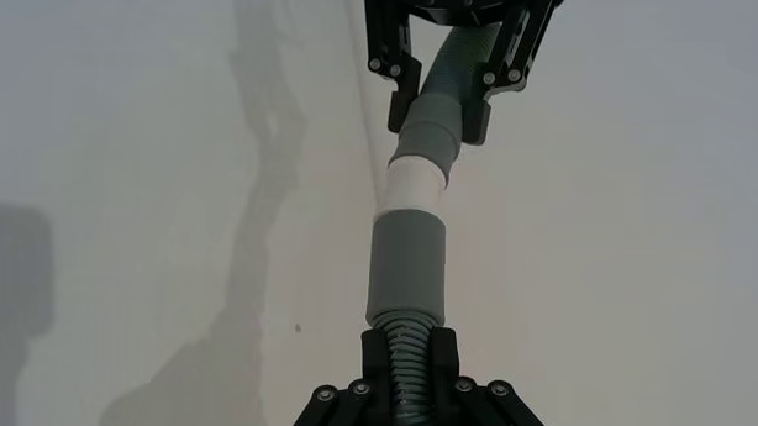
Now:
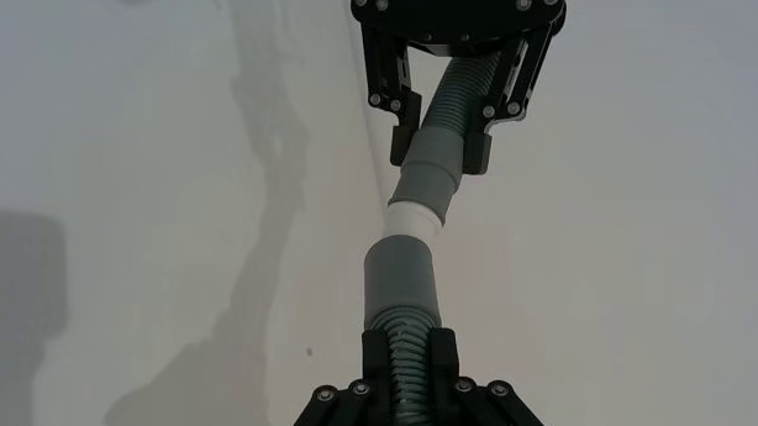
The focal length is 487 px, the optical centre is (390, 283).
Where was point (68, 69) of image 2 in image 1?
[61, 28]
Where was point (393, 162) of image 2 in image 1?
[391, 128]
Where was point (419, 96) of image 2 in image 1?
[419, 63]
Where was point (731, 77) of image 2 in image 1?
[727, 82]
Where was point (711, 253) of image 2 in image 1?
[705, 255]
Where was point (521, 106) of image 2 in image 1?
[522, 74]
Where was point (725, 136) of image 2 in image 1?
[720, 140]
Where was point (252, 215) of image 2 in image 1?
[245, 191]
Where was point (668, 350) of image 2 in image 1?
[660, 350]
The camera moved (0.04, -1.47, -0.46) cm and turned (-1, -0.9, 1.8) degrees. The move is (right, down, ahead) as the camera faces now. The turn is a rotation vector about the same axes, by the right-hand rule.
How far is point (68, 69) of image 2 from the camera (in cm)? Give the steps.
Match in image 1: (61, 28)
Lens distortion: small
Without the rotation = (61, 28) rotated by (1, 0.9, -1.8) degrees = (61, 30)
Parallax in y = 30 - 69 = -39 px
Pixels from centre = 30 - 283 = -253 px
Depth = (focal length * move down - pixels from centre * move ahead) / parallax = (487 * (-1.47) - (-253) * (-0.46)) / (-39) = (-715.89 - 116.38) / (-39) = -832.27 / (-39) = 21.3 cm
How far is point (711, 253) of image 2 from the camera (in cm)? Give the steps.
Match in image 1: (705, 255)
Lens distortion: small
Without the rotation = (705, 255) rotated by (1, 0.9, -1.8) degrees = (715, 236)
Parallax in y = 236 - 253 = -17 px
Pixels from centre = 236 - 283 = -47 px
Depth = (focal length * move down - pixels from centre * move ahead) / parallax = (487 * (-1.47) - (-47) * (-0.46)) / (-17) = (-715.89 - 21.62) / (-17) = -737.51 / (-17) = 43.4 cm
